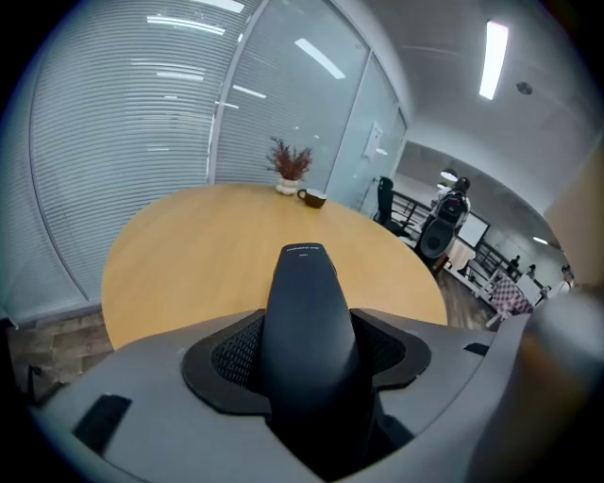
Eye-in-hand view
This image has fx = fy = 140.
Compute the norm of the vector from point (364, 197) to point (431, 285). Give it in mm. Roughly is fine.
It comes to 2036 mm.
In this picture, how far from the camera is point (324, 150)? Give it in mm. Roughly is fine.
1102 mm.
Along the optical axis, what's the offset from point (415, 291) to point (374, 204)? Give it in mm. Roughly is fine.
Around 2169 mm, I think.
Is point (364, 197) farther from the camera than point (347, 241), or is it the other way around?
My answer is point (364, 197).
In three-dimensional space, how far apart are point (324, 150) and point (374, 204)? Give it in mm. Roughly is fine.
I'd say 1760 mm.
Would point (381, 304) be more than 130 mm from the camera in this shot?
Yes
